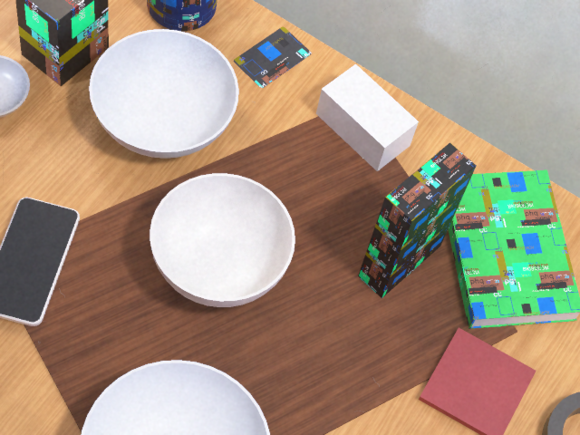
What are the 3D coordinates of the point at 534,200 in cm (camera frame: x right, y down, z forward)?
(28.7, -2.0, 156.6)

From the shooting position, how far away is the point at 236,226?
1.522 metres

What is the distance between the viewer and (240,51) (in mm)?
1659

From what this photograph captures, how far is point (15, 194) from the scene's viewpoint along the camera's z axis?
152.6 cm

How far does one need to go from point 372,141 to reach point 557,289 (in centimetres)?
27.3

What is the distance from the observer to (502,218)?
1.549m

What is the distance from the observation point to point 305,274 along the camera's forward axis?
1514 mm

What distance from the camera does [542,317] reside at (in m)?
1.507

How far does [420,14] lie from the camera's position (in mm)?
1877

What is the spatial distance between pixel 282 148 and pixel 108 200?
0.218 metres

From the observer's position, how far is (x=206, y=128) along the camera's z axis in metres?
1.584

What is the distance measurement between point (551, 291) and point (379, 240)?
0.223 meters

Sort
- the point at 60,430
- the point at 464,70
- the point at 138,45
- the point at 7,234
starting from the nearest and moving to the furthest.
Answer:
the point at 60,430 → the point at 7,234 → the point at 138,45 → the point at 464,70

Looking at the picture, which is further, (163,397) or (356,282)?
(356,282)

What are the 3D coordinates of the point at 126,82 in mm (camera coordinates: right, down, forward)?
(-196, -161, 1600)

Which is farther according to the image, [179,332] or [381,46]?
[381,46]

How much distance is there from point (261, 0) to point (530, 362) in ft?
2.716
